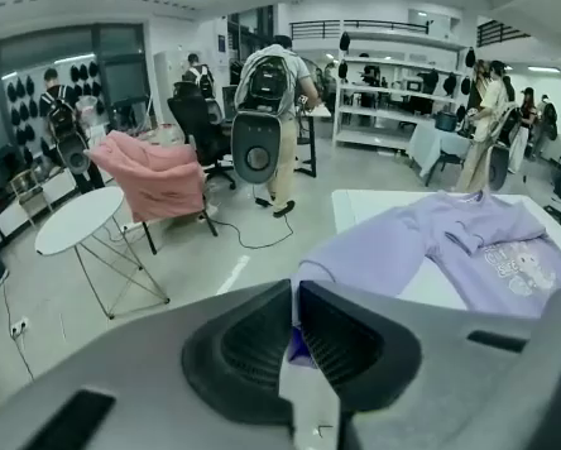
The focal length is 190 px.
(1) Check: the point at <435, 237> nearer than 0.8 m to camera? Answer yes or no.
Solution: yes
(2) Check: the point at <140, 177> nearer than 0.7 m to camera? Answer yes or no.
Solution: no
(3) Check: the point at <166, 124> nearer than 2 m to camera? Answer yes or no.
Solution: no
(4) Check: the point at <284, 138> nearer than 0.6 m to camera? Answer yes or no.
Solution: no
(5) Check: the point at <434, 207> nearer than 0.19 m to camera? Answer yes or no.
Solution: no
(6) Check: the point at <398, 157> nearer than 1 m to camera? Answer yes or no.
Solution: no
